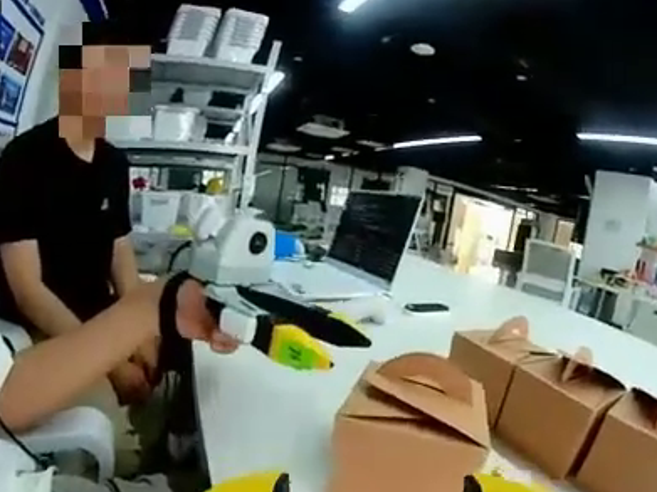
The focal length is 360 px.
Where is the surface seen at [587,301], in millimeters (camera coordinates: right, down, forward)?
(3173, 559, 3472)

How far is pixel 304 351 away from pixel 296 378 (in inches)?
6.13

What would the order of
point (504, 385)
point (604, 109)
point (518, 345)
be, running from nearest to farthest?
1. point (504, 385)
2. point (518, 345)
3. point (604, 109)

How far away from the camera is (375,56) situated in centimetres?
346.5

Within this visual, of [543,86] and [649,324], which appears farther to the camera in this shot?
[543,86]

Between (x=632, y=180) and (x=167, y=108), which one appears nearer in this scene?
(x=167, y=108)

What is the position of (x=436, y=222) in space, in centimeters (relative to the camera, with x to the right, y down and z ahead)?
(171.5, -41.2, 552.4)

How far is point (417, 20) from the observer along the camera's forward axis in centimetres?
259.0

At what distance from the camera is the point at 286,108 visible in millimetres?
5283

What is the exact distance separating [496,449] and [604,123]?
14.446 feet

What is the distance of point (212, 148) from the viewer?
2.09m

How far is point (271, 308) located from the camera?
0.34 m

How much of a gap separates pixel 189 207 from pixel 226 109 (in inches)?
62.95

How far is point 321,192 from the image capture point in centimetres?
596.8

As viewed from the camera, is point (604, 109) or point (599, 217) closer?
point (604, 109)

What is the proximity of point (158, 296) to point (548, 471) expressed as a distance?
1.411ft

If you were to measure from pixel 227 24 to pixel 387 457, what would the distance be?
8.629ft

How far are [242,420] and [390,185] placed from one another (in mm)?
5715

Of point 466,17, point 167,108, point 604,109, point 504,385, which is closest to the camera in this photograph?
point 504,385

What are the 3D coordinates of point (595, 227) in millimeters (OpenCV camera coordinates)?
(3852, -458, 4111)

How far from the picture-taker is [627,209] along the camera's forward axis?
3.68 meters

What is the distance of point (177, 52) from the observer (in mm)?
1939

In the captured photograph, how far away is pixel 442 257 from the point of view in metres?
5.41
